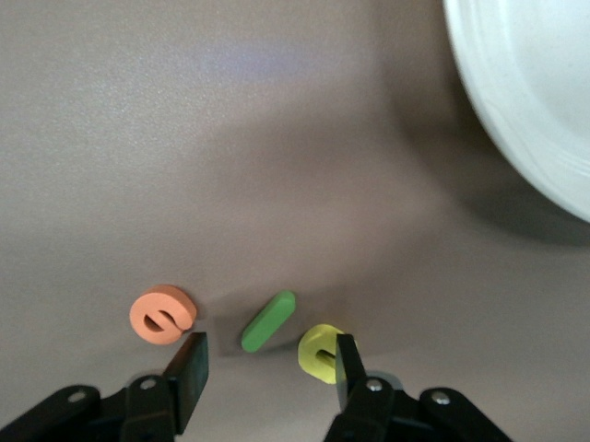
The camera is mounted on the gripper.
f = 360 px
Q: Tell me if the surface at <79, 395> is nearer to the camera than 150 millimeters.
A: yes
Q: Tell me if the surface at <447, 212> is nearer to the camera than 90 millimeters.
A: no
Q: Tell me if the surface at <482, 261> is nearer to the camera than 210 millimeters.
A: yes
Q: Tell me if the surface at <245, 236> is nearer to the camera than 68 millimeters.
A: no
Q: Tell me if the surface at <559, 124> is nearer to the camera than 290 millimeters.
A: yes
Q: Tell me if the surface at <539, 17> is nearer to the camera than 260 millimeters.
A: yes
